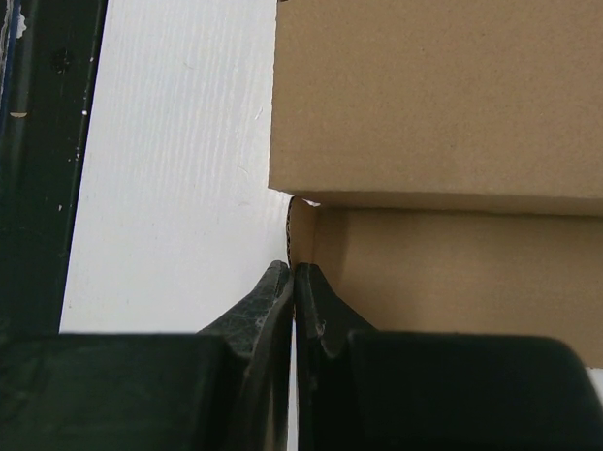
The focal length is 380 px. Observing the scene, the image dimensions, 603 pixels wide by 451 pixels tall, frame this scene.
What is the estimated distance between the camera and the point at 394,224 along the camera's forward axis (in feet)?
0.541

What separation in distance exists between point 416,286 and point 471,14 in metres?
0.105

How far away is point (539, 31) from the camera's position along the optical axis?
114 mm

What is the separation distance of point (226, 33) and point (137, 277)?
0.136 meters

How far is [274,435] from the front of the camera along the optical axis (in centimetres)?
7.5

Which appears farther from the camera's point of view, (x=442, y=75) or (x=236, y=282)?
(x=236, y=282)

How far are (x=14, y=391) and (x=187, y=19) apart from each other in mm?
206

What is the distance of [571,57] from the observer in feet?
0.368

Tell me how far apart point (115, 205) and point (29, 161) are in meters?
0.068

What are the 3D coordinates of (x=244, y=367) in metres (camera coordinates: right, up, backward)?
(-0.006, -0.016, -0.042)

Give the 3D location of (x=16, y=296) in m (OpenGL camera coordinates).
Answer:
(-0.173, -0.043, -0.227)

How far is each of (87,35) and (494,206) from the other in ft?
0.751

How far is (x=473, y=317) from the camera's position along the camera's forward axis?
16.0 centimetres

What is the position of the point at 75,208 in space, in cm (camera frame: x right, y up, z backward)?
(-13.0, 1.0, -21.6)

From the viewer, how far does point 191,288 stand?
19.7 cm

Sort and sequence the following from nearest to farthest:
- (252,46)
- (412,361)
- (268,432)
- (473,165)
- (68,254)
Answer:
(412,361) < (268,432) < (473,165) < (252,46) < (68,254)

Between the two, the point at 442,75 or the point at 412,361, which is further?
the point at 442,75

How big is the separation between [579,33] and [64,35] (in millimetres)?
249

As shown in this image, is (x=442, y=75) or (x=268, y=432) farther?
(x=442, y=75)

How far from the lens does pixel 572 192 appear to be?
112 mm

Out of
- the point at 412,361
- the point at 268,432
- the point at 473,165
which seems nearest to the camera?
the point at 412,361

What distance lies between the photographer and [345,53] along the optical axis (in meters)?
0.123

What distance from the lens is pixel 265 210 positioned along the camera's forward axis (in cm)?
18.5
